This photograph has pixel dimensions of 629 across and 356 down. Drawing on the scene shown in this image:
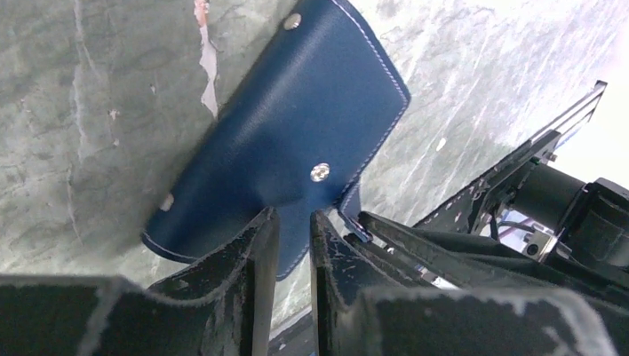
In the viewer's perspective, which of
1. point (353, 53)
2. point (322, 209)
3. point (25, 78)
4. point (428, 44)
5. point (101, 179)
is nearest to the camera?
point (25, 78)

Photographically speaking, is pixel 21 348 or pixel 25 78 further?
pixel 25 78

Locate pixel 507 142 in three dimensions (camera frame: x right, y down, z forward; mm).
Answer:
(193, -36, 383)

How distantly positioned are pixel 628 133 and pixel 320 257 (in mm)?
710

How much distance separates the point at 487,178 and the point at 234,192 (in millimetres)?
322

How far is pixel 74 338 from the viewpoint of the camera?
0.031m

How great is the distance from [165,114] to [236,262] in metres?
0.057

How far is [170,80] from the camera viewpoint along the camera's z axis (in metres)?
0.115

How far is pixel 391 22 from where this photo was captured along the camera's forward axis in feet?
0.567

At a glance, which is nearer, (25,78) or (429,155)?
(25,78)

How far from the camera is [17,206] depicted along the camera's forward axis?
0.103 m

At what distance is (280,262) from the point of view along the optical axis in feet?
0.556

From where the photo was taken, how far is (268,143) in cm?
13.4

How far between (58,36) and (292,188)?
0.296 feet

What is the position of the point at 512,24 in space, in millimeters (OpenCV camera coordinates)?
(136, -106, 261)

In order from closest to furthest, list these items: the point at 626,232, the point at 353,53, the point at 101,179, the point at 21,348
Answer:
the point at 21,348
the point at 101,179
the point at 353,53
the point at 626,232

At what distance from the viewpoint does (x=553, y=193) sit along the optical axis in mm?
406

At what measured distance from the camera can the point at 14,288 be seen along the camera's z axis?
0.034 meters

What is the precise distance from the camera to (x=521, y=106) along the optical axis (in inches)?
14.26

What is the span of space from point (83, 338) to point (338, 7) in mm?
120

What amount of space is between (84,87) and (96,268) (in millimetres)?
64

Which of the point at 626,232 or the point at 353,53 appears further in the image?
the point at 626,232

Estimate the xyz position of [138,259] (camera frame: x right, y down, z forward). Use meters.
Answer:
(-0.064, 0.030, 0.139)
